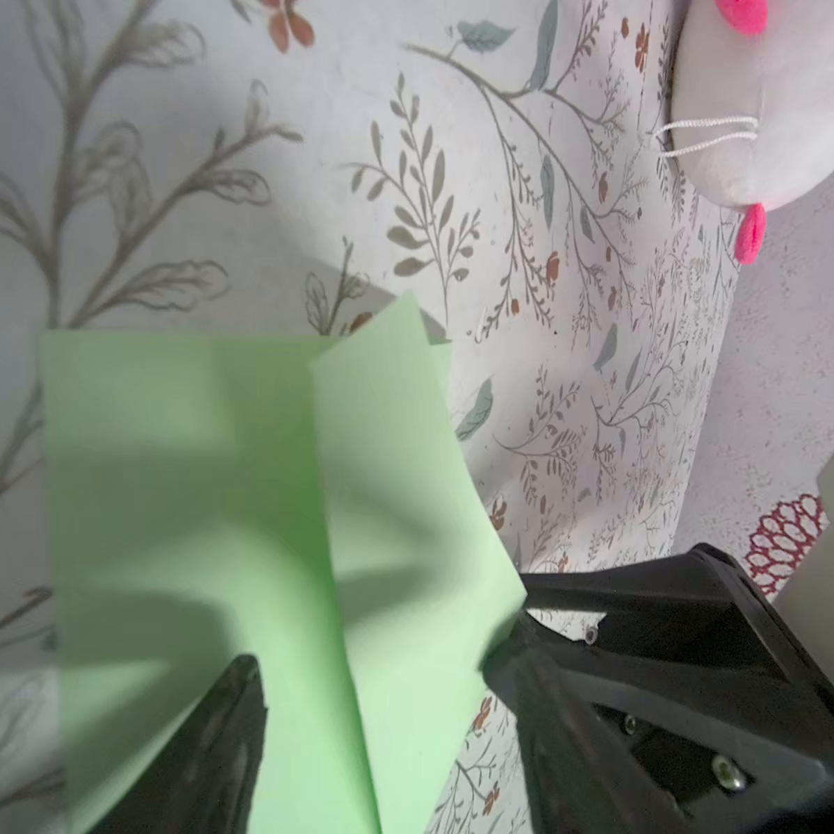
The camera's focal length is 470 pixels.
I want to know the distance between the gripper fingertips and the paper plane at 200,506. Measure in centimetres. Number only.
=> 5
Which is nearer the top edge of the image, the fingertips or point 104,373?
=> point 104,373
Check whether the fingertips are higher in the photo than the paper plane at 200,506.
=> no
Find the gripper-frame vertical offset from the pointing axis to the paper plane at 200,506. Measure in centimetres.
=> up: 3
